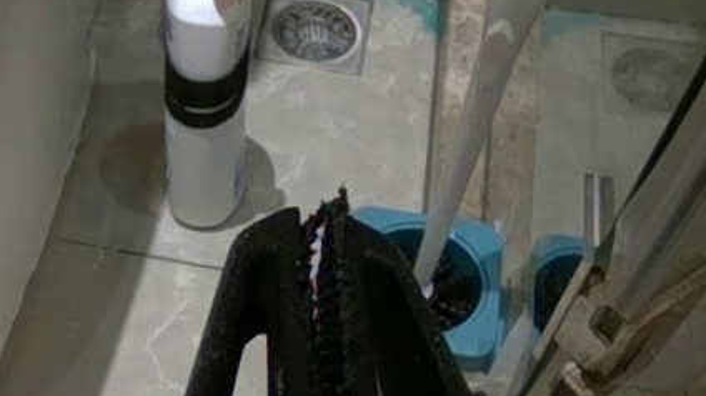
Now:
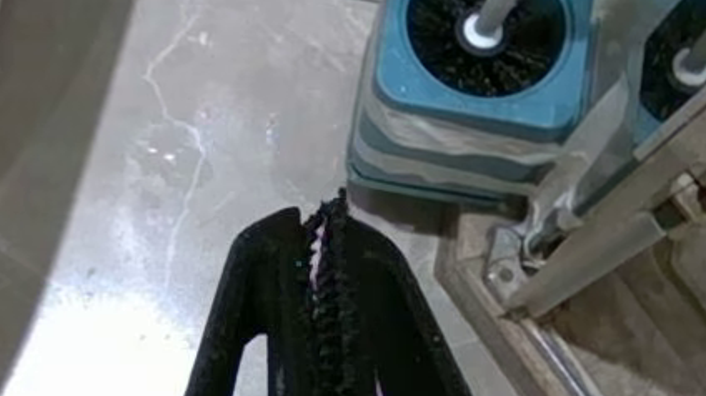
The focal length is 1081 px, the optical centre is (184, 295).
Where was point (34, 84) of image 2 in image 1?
[50, 352]
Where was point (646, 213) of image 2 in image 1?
out of view
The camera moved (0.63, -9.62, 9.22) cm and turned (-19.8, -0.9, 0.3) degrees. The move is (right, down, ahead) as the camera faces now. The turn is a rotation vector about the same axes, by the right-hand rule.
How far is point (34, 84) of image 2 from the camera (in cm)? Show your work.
Same point in image 1: (50, 352)
Lens distortion: small
Without the rotation = (50, 352) rotated by (19.8, 0.9, -0.3) degrees = (61, -30)
Disparity in y = -30 - 84 = -114 px
Pixels from centre = -30 - 295 = -325 px
Depth = (focal length * move down - pixels from centre * move ahead) / disparity = (1081 * (-9.62) - (-325) * 9.22) / (-114) = (-10399.22 - (-2996.5)) / (-114) = -7402.72 / (-114) = 64.9 cm
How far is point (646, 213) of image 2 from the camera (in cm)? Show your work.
Same point in image 1: out of view, so can't triangulate
Estimated depth: about 41.0 cm
